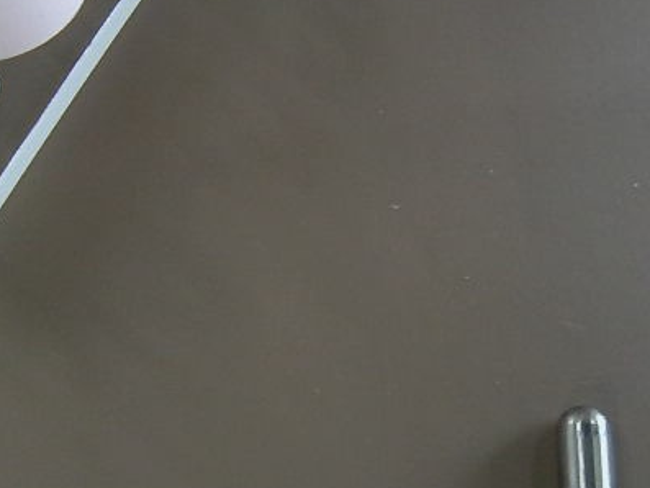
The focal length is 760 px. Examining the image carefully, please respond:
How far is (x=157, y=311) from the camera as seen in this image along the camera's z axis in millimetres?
362

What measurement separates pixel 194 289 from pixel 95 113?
0.323ft

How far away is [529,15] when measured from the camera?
0.391m

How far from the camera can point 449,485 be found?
350 mm

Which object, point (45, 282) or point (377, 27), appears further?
point (377, 27)

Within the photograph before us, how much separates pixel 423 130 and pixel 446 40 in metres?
0.050

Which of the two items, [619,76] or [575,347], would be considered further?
[619,76]

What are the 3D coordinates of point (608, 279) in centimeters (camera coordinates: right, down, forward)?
(14.0, 1.7, 36.8)

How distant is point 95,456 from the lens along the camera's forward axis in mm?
351

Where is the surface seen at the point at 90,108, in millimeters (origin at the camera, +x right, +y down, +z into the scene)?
(-113, -65, 379)

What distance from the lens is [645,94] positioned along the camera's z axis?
15.14 inches

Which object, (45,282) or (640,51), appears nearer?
(45,282)

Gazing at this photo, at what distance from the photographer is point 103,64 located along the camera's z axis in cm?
38.3

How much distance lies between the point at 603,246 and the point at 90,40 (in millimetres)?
273

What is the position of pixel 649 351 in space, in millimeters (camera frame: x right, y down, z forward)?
(158, 53, 361)

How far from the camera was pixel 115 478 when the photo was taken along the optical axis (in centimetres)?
34.9

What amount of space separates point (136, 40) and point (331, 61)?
9.6 centimetres

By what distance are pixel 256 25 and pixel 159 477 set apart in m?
0.222

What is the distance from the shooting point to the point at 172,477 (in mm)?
349

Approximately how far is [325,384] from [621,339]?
14.6 centimetres

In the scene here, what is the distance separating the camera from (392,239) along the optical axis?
14.56 inches
